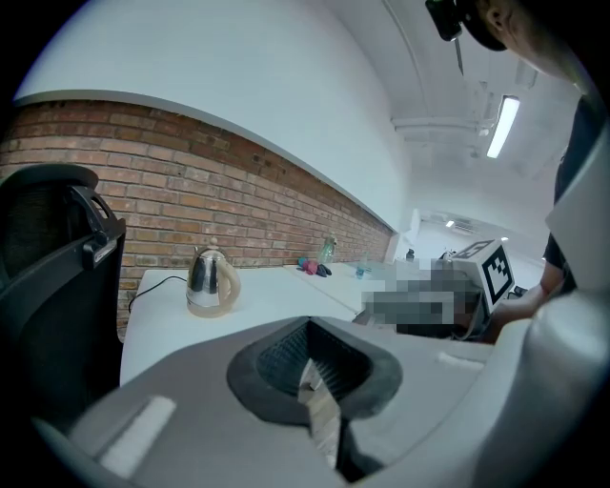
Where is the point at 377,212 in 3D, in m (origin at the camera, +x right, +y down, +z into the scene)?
(0.898, -0.412, 1.745)

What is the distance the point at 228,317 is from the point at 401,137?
3.282 meters

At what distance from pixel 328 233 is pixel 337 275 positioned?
425 millimetres

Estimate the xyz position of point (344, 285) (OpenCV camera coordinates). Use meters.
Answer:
(0.238, 0.281, 0.925)

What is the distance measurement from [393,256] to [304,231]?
2853 millimetres

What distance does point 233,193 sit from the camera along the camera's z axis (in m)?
0.667

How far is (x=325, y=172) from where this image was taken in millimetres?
907

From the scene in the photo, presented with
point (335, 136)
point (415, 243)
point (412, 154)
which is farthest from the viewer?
point (415, 243)

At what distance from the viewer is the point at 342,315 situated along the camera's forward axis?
1.892 ft

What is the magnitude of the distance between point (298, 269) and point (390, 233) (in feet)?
9.313

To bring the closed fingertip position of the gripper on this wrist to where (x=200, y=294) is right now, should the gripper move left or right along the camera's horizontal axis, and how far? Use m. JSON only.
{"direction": "left", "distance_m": 0.331}

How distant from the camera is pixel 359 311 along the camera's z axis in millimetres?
638

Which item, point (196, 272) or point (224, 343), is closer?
point (224, 343)

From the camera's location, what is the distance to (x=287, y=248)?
1017 mm

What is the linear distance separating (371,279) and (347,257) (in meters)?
0.570

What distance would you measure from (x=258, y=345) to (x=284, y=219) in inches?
35.87

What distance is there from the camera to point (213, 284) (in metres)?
0.371

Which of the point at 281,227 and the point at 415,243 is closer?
the point at 281,227

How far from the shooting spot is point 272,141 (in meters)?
0.595

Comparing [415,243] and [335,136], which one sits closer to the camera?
[335,136]

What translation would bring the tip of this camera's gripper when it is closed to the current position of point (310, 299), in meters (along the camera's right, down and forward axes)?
(-0.002, 0.216, 0.549)

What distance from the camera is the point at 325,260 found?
1130 mm

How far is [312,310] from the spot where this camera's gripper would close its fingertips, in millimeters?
519

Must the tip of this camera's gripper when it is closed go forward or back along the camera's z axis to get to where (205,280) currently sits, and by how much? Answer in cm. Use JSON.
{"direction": "forward", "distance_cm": 25.1}

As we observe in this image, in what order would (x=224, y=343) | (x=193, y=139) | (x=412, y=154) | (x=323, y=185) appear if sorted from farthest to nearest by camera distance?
(x=412, y=154) → (x=323, y=185) → (x=193, y=139) → (x=224, y=343)

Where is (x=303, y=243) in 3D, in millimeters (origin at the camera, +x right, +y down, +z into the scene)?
(-42, 0, 1123)

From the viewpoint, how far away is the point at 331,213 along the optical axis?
127.7 centimetres
